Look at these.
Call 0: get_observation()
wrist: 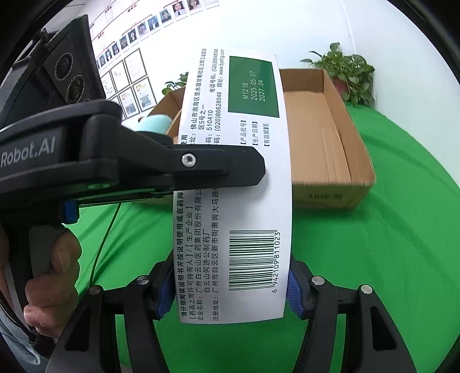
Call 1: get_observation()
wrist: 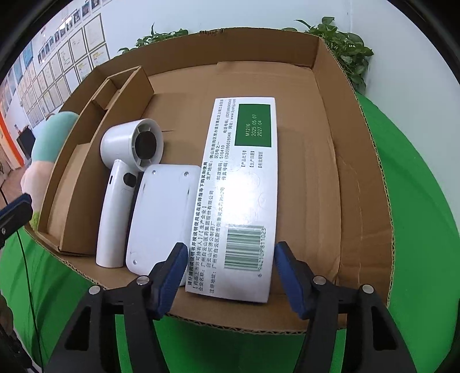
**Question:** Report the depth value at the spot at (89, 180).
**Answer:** 15.1 centimetres.

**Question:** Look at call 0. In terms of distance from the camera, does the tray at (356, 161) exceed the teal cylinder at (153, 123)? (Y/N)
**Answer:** N.

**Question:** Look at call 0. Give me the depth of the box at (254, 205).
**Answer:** 9.4 centimetres.

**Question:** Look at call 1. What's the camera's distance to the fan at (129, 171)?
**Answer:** 17.0 centimetres.

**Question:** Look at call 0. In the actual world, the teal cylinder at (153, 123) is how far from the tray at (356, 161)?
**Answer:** 40.2 centimetres.

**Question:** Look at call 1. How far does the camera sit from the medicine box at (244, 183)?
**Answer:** 15.0 centimetres.

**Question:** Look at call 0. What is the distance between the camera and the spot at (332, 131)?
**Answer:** 29.7 centimetres.

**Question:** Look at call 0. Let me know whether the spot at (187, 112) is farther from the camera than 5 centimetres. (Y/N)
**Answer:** Y.

